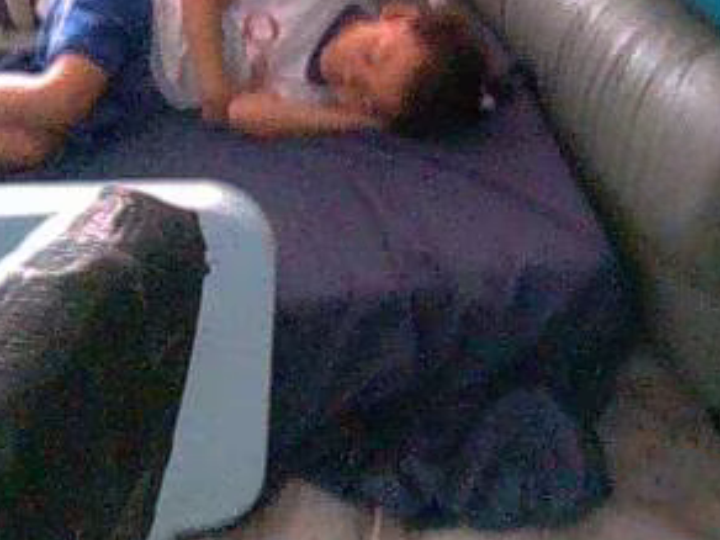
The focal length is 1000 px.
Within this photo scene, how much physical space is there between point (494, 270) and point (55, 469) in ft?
3.152

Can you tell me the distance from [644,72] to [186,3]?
55.3 cm

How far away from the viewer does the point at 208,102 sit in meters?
1.212

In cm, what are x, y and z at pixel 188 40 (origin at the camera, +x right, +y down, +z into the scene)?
(-20.3, -27.4, 120.0)

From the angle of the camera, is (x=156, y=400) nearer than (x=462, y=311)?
Yes

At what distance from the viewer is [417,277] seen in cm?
101.0

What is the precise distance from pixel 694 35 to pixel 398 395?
1.556ft

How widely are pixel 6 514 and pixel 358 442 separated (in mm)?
1035

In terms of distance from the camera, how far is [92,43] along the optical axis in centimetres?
115.7

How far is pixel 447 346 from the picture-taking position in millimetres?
1039

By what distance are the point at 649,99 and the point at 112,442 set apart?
3.069 ft

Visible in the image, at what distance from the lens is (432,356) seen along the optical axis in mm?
1044

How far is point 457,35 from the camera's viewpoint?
45.56 inches

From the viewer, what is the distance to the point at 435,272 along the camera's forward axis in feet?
3.330

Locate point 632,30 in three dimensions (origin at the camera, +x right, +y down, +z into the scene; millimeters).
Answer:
(283, -247, 1001)

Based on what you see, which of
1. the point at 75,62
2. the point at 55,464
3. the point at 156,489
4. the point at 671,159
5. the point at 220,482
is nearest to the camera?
the point at 55,464

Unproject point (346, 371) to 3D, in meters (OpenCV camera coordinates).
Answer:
(-0.011, 0.100, 1.031)

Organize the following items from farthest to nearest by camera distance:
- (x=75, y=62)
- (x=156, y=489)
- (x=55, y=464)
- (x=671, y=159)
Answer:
(x=75, y=62) > (x=671, y=159) > (x=156, y=489) > (x=55, y=464)

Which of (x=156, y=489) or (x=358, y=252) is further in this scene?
(x=358, y=252)

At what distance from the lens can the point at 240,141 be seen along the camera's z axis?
1.194 meters

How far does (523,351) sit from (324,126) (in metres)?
0.364

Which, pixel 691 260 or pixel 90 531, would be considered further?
pixel 691 260

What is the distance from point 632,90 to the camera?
0.977 m
